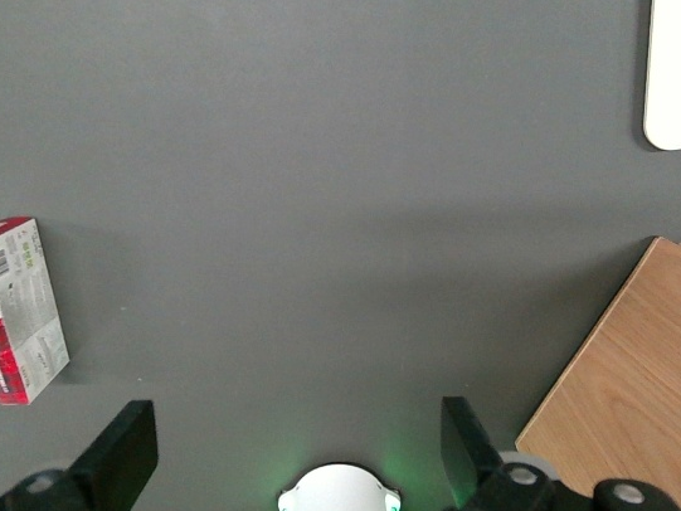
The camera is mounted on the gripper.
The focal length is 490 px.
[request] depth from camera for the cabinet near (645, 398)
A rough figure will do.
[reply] That's 543 millimetres.
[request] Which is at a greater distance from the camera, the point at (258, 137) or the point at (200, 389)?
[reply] The point at (200, 389) sits farther back.
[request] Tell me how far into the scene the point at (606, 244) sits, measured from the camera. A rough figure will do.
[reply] Close to 625 millimetres.
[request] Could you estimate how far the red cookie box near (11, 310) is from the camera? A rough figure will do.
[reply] It's 571 millimetres away.
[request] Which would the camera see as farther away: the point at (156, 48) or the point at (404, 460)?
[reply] The point at (404, 460) is deeper.
